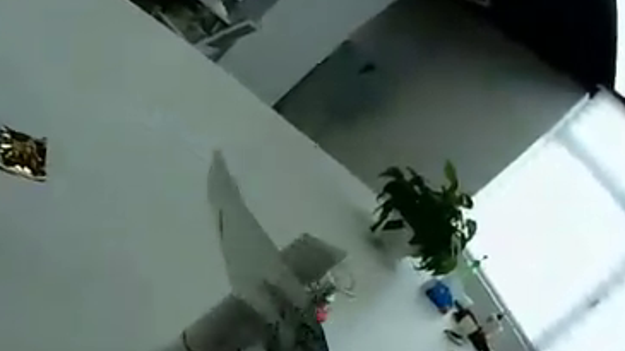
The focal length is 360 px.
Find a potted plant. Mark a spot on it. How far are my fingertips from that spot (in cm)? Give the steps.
Where the fingertips would meet: pixel (316, 340), depth ≈ 12.4 cm
Potted plant: pixel (422, 216), depth ≈ 110.5 cm
Forward = object depth - fingertip depth = 110.5 - 12.4 = 98.1 cm
Right of the fingertips ≈ 31.1 cm
Down from the fingertips ≈ 0.0 cm
Distance = √(forward² + right² + down²) = √(98.1² + 31.1² + 0.0²) = 102.9 cm
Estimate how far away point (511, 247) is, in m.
2.34
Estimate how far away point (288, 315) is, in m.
0.13
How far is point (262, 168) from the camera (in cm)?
83.2
